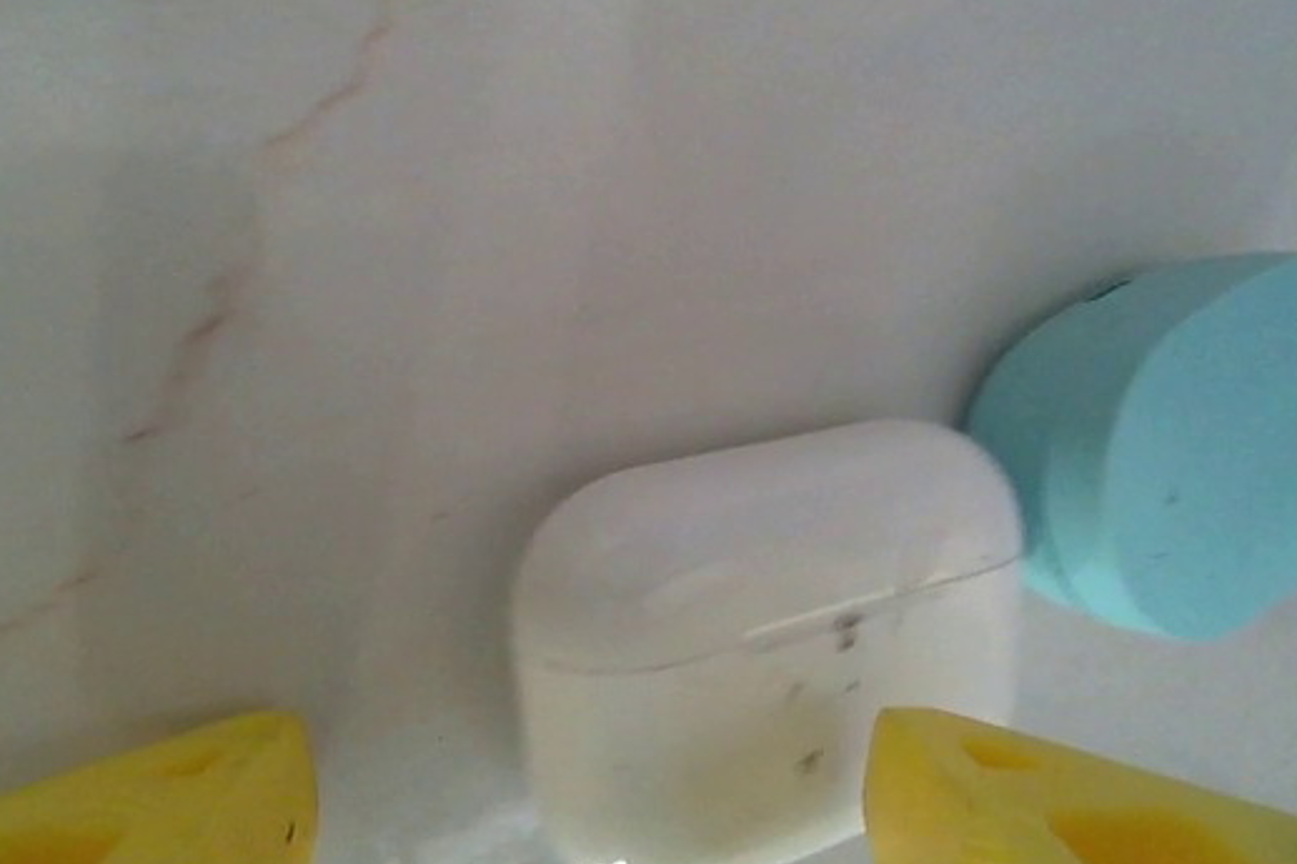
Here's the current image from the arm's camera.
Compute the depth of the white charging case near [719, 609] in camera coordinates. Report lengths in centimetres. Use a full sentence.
The camera is separated from the white charging case near [719, 609] by 8.7 centimetres.
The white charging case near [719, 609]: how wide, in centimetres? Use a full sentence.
The white charging case near [719, 609] has a width of 5.3 centimetres.
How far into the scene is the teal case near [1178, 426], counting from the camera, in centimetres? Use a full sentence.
The range from the camera to the teal case near [1178, 426] is 10.7 centimetres.
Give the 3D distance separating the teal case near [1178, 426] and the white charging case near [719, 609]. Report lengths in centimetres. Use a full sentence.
Between the teal case near [1178, 426] and the white charging case near [719, 609], the distance is 5.9 centimetres.
